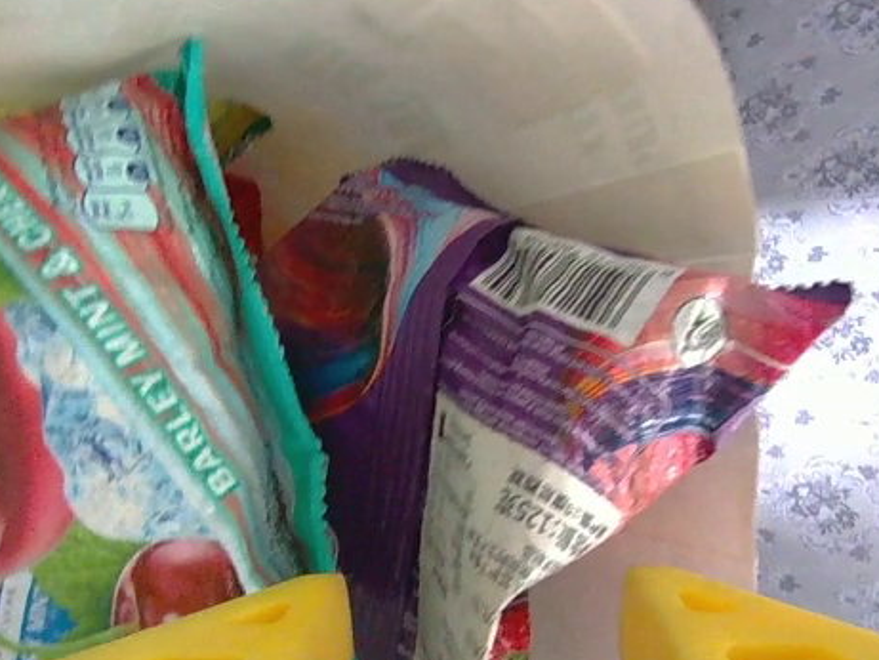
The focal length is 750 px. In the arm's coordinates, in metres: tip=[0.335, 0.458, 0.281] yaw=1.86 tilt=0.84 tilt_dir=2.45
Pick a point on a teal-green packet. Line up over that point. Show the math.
Teal-green packet: pixel (39, 361)
Going straight down, the gripper lands at: (299, 529)
Gap right in the picture ≈ -0.037 m
Gap up in the picture ≈ 0.030 m
Picture right, in the arm's axes = (cos(yaw), sin(yaw)) = (cos(1.86), sin(1.86)) = (-0.285, 0.958)
Picture up, in the arm's axes = (-sin(yaw), cos(yaw)) = (-0.958, -0.285)
Move = gap right × picture right + gap up × picture up = -0.037 × (-0.285, 0.958) + 0.030 × (-0.958, -0.285) = (-0.018, -0.044) m
Goal = tip + move = (0.335, 0.458) + (-0.018, -0.044) = (0.317, 0.414) m
Distance to move = √((-0.018)² + (-0.044)²) = 0.048 m
Lined up already (within 0.02 m)? 0.048 ≥ 0.02, so no
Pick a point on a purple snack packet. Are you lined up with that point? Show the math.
Purple snack packet: pixel (592, 418)
Going straight down, the gripper lands at: (299, 529)
Gap right in the picture ≈ 0.023 m
Gap up in the picture ≈ 0.020 m
Picture right, in the arm's axes = (cos(yaw), sin(yaw)) = (cos(1.86), sin(1.86)) = (-0.285, 0.958)
Picture up, in the arm's axes = (-sin(yaw), cos(yaw)) = (-0.958, -0.285)
Move = gap right × picture right + gap up × picture up = 0.023 × (-0.285, 0.958) + 0.020 × (-0.958, -0.285) = (-0.026, 0.016) m
Goal = tip + move = (0.335, 0.458) + (-0.026, 0.016) = (0.309, 0.474) m
Distance to move = √((-0.026)² + 0.016²) = 0.031 m
Lined up (within 0.02 m)? 0.031 ≥ 0.02, so no
